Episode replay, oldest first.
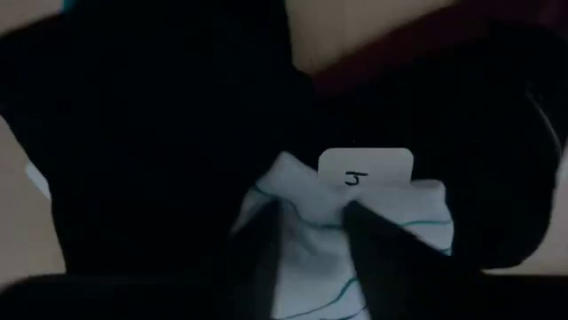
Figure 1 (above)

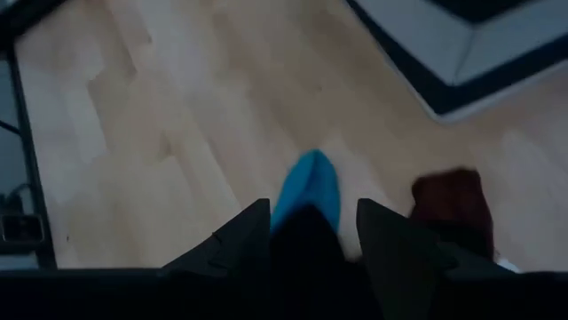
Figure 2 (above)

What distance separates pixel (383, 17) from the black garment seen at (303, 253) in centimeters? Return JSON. {"result_cm": 21.1}
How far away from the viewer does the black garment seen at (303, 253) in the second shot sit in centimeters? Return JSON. {"result_cm": 26.0}
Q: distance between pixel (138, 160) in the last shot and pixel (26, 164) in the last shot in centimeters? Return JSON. {"result_cm": 21.4}
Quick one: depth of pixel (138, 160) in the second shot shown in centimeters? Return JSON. {"result_cm": 37.6}
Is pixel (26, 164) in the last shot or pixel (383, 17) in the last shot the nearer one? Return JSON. {"result": "pixel (383, 17) in the last shot"}
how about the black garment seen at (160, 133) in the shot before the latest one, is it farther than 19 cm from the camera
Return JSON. {"result": false}
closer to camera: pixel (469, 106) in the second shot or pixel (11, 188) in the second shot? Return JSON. {"result": "pixel (469, 106) in the second shot"}
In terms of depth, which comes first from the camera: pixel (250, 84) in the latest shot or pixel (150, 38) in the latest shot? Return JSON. {"result": "pixel (250, 84) in the latest shot"}
